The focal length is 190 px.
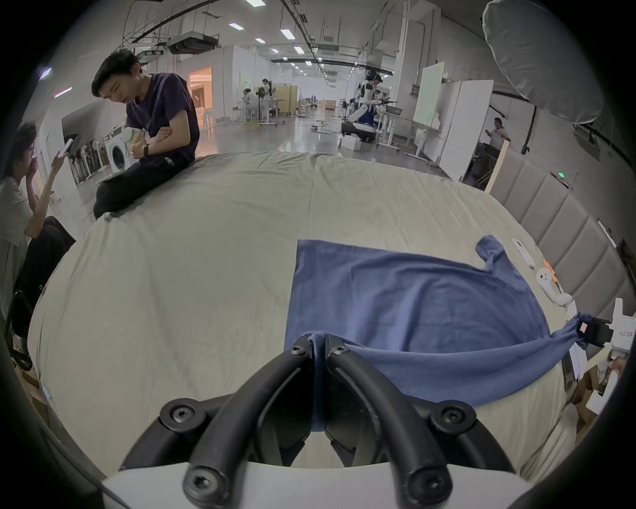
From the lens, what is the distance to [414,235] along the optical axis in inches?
16.37

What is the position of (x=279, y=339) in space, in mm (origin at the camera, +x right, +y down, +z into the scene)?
(-50, 109, 226)

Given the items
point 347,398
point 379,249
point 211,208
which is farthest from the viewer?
point 211,208

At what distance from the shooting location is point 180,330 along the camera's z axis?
21.0cm

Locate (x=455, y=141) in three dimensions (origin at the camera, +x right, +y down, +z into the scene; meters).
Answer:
(2.188, -1.817, 2.121)

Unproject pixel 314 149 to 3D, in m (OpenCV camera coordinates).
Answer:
(-0.056, -1.652, 2.652)

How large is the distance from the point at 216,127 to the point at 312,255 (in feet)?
20.720

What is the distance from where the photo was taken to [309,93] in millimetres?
4729

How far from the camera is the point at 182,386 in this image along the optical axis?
157 mm

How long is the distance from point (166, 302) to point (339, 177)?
1.958 ft

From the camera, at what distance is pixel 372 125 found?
3.297 metres

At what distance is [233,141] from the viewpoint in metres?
3.048

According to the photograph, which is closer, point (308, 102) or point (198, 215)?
point (198, 215)

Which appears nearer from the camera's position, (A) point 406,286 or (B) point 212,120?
(A) point 406,286

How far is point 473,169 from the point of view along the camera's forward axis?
3339 millimetres

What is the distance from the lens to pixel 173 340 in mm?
197

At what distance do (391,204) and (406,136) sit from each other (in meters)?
5.048

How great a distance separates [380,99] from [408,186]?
3537 mm

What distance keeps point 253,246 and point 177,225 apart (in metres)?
0.225

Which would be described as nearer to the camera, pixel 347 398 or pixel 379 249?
pixel 347 398

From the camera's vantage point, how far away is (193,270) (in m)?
0.286

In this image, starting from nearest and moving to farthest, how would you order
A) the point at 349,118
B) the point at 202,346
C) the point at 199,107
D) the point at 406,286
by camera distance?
the point at 202,346
the point at 406,286
the point at 349,118
the point at 199,107

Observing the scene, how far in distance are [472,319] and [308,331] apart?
304 mm
